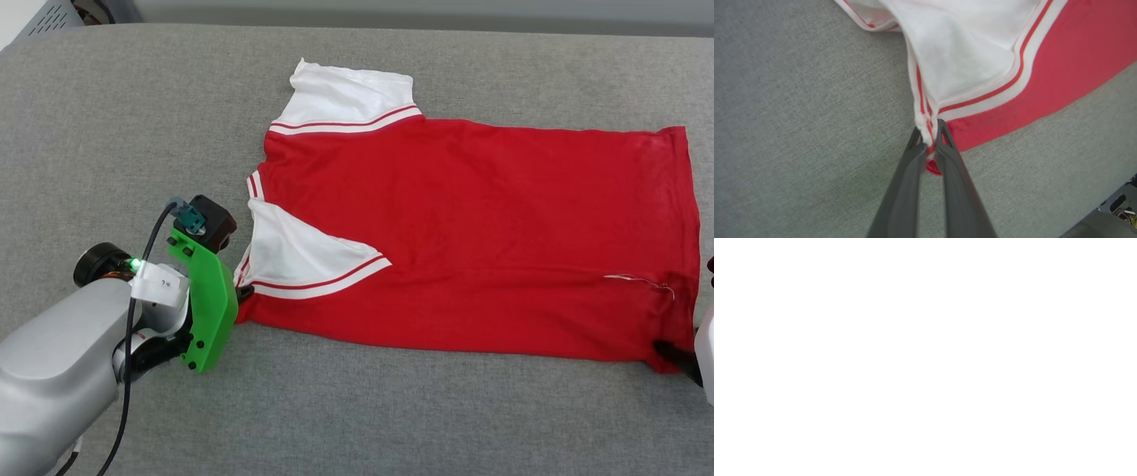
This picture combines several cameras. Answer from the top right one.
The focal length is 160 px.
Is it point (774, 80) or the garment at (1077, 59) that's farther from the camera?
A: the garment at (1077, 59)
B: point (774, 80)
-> A
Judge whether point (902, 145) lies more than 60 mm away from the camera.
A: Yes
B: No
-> A
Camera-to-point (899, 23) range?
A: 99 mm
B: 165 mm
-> A
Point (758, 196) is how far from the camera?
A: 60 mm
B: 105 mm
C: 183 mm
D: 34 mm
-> B
